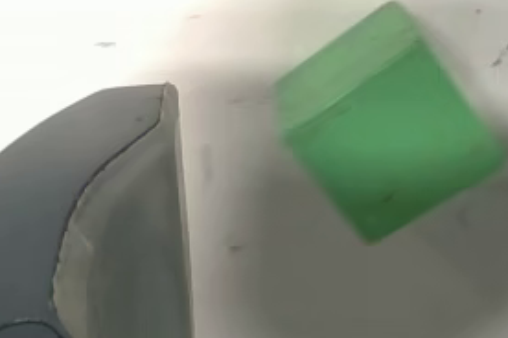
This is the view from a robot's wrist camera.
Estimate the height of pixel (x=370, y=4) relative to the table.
It's 0 mm up.
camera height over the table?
It's 201 mm up.
